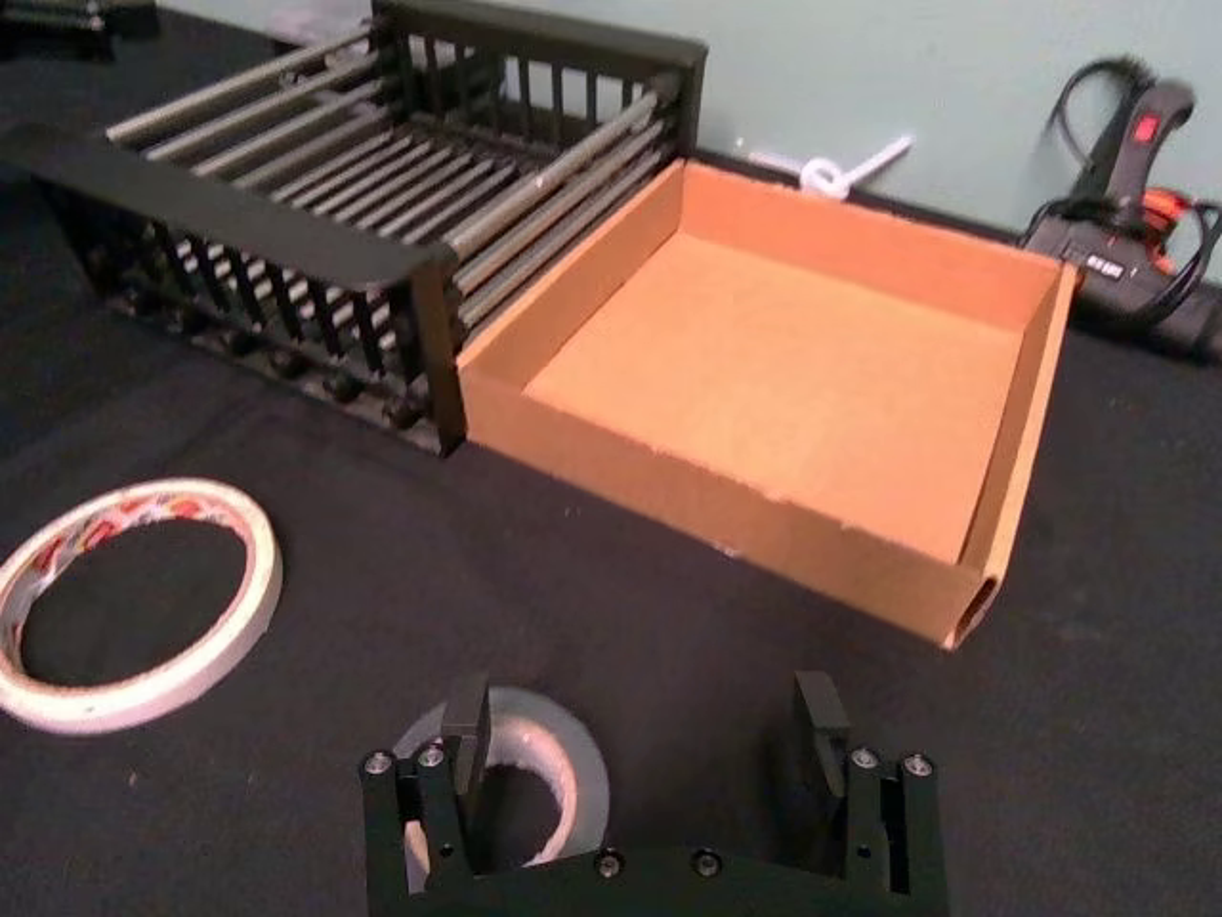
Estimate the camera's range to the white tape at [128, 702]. 22.0 cm
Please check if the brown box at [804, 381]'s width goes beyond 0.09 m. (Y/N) Y
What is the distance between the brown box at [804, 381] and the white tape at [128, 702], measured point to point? 27.9 cm
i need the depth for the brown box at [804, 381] 33.8 cm
